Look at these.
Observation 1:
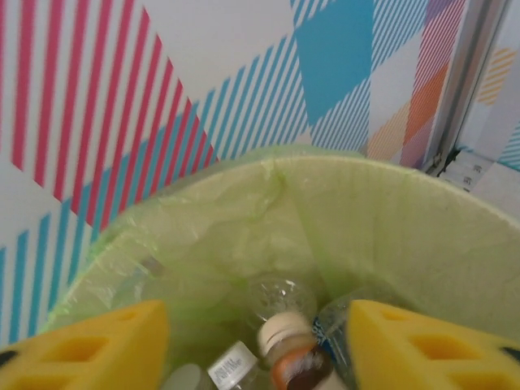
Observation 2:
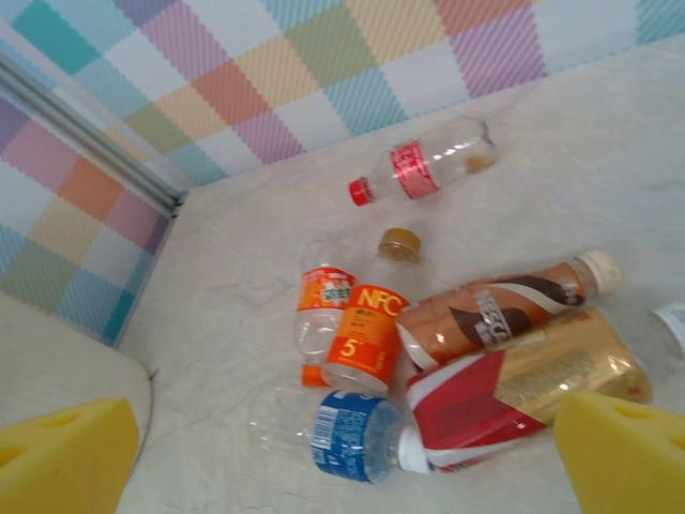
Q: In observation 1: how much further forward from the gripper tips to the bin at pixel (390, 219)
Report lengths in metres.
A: 0.107
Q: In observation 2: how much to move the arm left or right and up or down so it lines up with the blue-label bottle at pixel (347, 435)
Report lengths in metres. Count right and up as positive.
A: +0.005, -0.176
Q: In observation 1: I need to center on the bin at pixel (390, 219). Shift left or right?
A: right
